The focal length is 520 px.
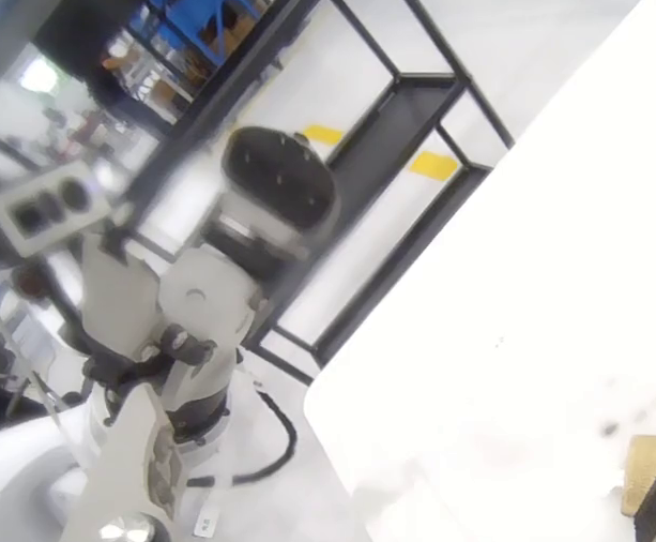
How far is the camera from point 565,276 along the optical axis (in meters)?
0.37

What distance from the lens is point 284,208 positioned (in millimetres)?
265

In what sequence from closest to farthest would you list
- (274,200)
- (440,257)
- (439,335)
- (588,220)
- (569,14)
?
(274,200) < (588,220) < (439,335) < (440,257) < (569,14)

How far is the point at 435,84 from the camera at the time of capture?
1.25 m

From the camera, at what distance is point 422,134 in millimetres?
1163

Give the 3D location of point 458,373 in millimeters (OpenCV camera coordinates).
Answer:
(101, 80, 393)

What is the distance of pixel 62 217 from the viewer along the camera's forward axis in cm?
28.3

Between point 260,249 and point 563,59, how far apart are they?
1.80 meters

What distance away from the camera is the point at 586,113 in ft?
1.54

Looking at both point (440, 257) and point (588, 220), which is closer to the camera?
point (588, 220)

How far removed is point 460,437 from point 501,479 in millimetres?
50

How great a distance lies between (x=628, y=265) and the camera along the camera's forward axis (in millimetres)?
334

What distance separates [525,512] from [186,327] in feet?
0.72

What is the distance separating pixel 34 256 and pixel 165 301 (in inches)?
2.76

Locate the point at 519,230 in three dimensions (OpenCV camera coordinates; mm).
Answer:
(166, -37, 443)

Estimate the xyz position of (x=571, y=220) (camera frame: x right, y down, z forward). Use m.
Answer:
(0.197, -0.044, 0.403)

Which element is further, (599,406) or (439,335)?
(439,335)

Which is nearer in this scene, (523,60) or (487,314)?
(487,314)

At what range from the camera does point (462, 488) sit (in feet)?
1.07

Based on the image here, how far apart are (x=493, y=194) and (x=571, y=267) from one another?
14.7 cm

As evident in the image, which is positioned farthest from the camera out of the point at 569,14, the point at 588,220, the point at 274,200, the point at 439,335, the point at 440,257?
the point at 569,14

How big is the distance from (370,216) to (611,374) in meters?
1.74

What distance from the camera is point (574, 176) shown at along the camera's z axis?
0.43m
